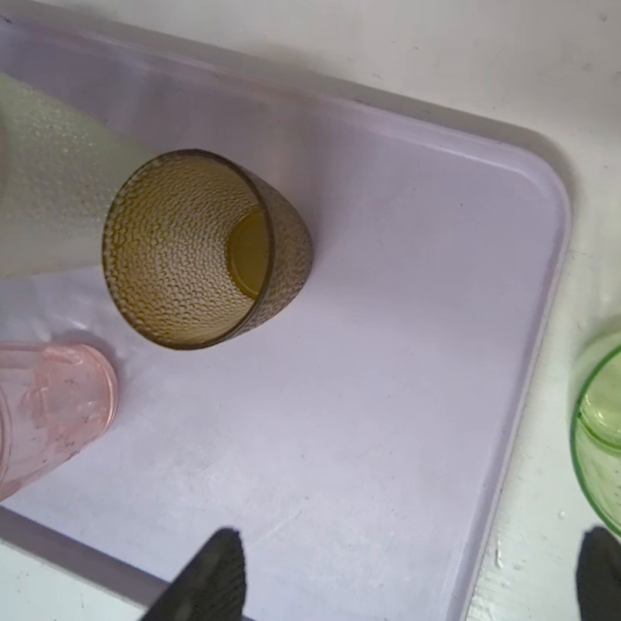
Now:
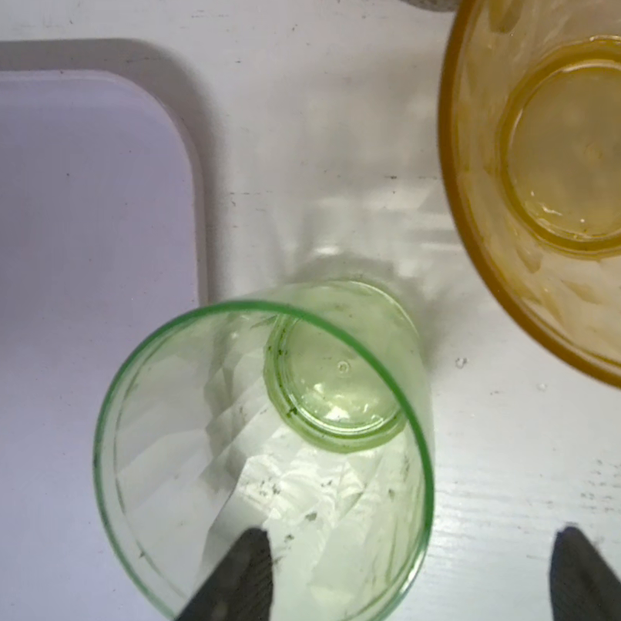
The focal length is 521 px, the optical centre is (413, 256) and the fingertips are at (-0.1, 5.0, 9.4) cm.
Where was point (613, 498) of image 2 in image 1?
out of view
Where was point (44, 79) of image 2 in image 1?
[480, 143]
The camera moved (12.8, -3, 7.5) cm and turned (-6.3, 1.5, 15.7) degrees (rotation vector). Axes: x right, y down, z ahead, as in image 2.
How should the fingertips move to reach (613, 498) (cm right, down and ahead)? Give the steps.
Same point in image 1: out of view, so can't triangulate
Depth by eye ≈ 17.8 cm
Right of the camera ≈ 6.9 cm
Down from the camera ≈ 7.8 cm
From the fingertips = (right, down, depth) − fingertips = (6.9, 7.8, 17.8) − (-0.1, 5.0, 9.4) = (7.0, 2.8, 8.4) cm
Would the fingertips close on that exact spot? no
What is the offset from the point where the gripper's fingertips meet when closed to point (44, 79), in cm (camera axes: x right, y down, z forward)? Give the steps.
Same point in image 1: (480, 143)
Lens distortion: small
Without the rotation = (480, 143) rotated by (6.3, -1.5, -15.7) degrees = (426, 70)
Parallax in x = 426 − 44 = 382 px
Pixels from centre = 426 − 413 = 13 px
Depth = (focal length × move right − pixels from centre × move ahead) ÷ parallax = (521 × 12.8 − 13 × 7.5) ÷ 382 = (6668.8 − 97.5) ÷ 382 = 6571.3 ÷ 382 = 17.2 cm
Right of the camera ≈ -12.2 cm
Down from the camera ≈ -5.5 cm
From the fingertips = (right, down, depth) − fingertips = (-12.2, -5.5, 17.2) − (-0.1, 5.0, 9.4) = (-12.1, -10.5, 7.8) cm
Would the fingertips close on that exact spot? no
